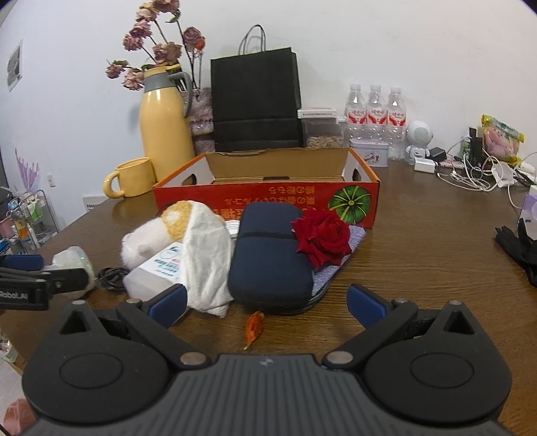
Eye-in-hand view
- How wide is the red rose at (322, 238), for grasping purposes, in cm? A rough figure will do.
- ~5 cm.
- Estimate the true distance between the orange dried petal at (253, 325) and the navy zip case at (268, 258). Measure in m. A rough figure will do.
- ~0.06 m.
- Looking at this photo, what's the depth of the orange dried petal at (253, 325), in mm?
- ~198 mm.
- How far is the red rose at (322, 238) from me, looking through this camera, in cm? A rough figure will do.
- ~22 cm.
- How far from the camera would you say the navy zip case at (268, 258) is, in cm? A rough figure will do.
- ~22 cm.
